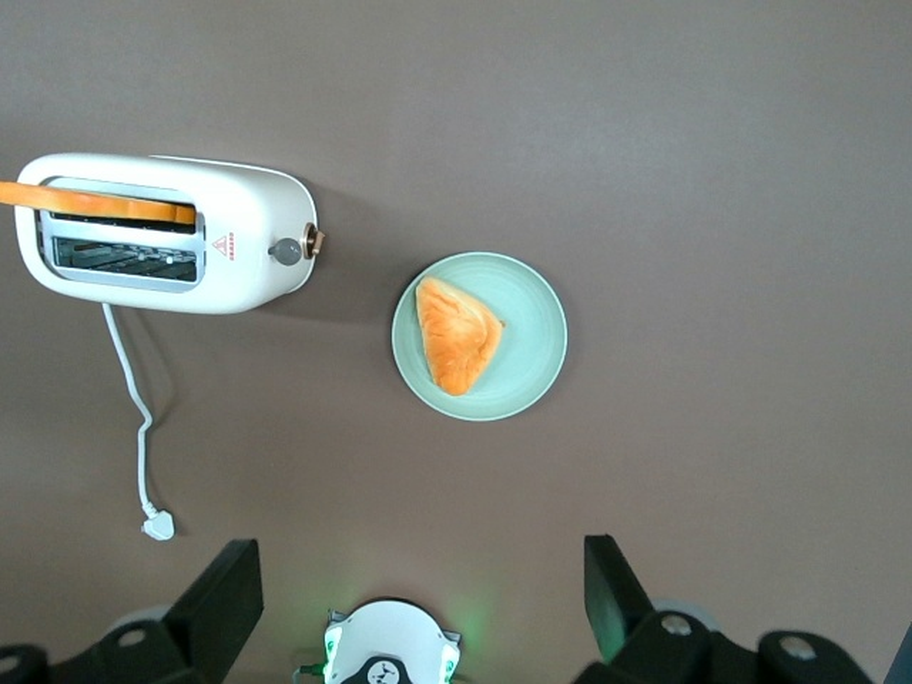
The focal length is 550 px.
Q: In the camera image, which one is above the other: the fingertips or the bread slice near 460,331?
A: the bread slice near 460,331
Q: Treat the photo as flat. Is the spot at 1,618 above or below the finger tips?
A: below
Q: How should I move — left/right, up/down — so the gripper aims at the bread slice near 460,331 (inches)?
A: right: 0.2 inches and up: 0.4 inches
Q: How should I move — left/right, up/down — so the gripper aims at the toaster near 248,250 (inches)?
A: left: 6.9 inches and up: 3.6 inches
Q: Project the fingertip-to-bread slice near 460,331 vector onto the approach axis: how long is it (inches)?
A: around 17.6 inches
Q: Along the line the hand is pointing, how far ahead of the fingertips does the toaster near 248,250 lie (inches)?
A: around 13.0 inches
